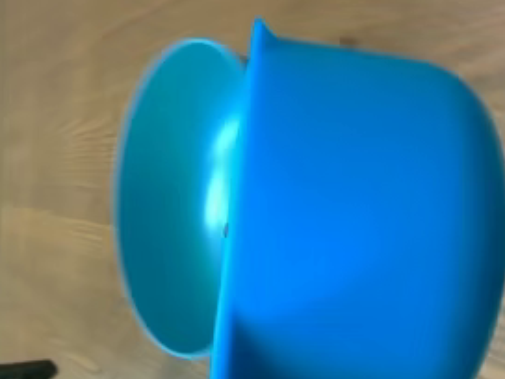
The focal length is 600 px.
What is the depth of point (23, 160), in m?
0.928
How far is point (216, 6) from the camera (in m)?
0.474
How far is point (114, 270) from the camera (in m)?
0.647
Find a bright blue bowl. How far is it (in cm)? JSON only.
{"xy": [173, 169], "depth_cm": 39.3}
